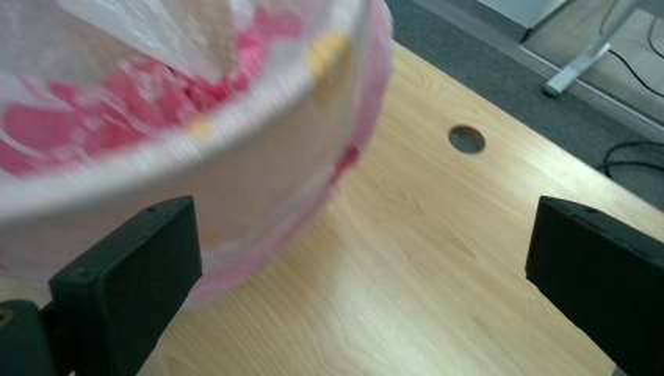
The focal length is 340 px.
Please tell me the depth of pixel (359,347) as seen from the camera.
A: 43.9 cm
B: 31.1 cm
B
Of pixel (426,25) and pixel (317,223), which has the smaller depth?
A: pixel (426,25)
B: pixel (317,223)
B
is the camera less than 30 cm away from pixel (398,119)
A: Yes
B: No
B
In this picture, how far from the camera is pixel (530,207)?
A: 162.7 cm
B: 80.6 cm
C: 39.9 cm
C
